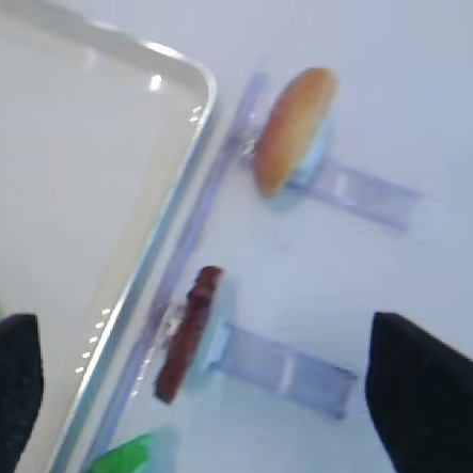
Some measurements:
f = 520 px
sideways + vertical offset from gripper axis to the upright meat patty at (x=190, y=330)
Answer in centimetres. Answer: left: 0.7, down: 9.2
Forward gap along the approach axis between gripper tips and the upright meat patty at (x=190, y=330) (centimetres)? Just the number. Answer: 15.6
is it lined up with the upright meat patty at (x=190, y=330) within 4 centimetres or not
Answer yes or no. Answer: No
